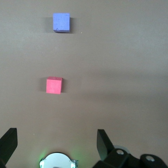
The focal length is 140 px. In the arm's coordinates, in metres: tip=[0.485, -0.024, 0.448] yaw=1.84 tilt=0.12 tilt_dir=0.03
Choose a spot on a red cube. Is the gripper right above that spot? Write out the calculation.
Red cube: pixel (54, 85)
Going straight down, the gripper lands at: (66, 78)
Error right in the image ~ -0.050 m
Error up in the image ~ -0.020 m
Image right, in the arm's axes = (cos(yaw), sin(yaw)) = (cos(1.84), sin(1.84)) = (-0.266, 0.964)
Image up, in the arm's axes = (-sin(yaw), cos(yaw)) = (-0.964, -0.266)
Move = error right * image right + error up * image up = -0.050 * (-0.266, 0.964) + (-0.020) * (-0.964, -0.266) = (0.033, -0.043) m
Target = tip + move = (0.485, -0.024) + (0.033, -0.043) = (0.518, -0.067) m
Length of the move = sqrt(0.033**2 + (-0.043)**2) = 0.054 m
Lined up (within 0.02 m)? 0.054 >= 0.02, so no
